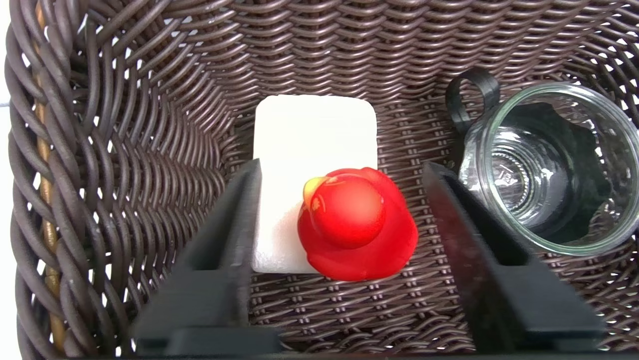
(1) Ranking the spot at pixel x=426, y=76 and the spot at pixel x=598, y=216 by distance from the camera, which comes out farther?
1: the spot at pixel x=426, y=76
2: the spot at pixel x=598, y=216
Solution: 1
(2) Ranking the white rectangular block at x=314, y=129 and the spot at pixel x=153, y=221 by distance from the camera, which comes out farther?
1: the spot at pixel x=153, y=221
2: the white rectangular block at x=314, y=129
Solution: 2
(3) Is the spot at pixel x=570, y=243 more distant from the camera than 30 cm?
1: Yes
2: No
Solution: 2
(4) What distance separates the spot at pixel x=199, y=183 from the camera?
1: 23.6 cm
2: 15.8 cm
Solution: 2
